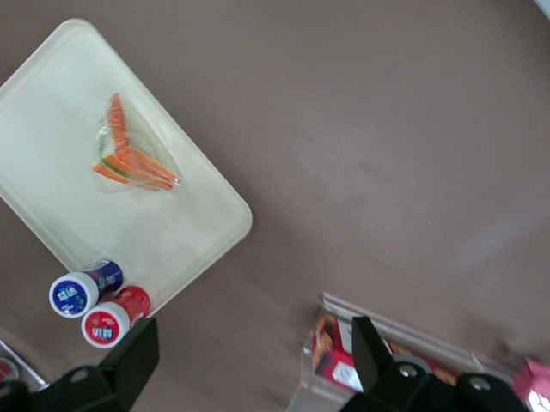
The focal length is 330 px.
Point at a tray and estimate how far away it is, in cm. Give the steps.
Location: (165, 238)
Opposite edges: (34, 232), (170, 115)
Span in the image = √((170 - 34)² + (232 - 115)²) = 179 px
Actual span ≈ 26.8 cm
Distance = focal length × actual span / span in the image = 330 × 26.8 / 179 = 49.4 cm
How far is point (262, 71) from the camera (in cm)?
44.4
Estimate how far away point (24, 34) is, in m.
0.456
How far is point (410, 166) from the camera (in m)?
0.447
